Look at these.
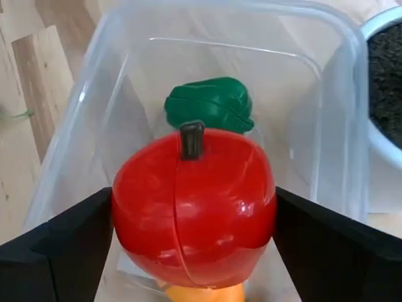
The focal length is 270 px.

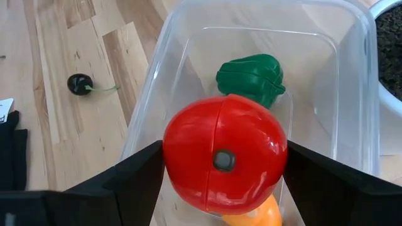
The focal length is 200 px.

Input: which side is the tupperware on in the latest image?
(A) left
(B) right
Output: B
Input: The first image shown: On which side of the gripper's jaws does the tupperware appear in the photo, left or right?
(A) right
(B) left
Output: B
